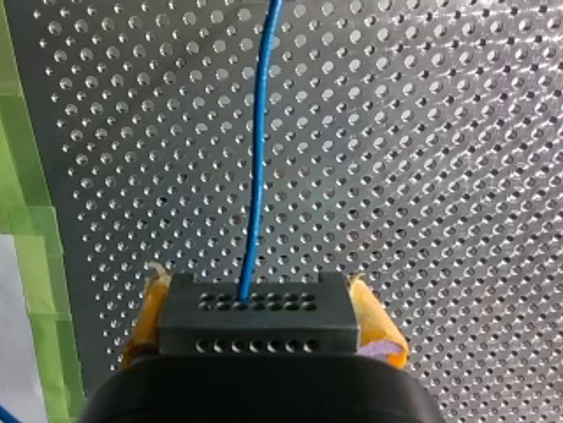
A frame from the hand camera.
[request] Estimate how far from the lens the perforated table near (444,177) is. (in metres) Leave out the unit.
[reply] 0.440
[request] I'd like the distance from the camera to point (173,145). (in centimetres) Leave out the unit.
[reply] 42.2
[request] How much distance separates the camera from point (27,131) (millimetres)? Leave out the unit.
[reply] 414
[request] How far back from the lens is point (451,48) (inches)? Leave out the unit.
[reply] 15.8
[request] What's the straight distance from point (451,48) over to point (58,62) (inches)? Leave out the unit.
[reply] 11.5
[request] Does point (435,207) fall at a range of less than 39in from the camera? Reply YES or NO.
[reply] YES
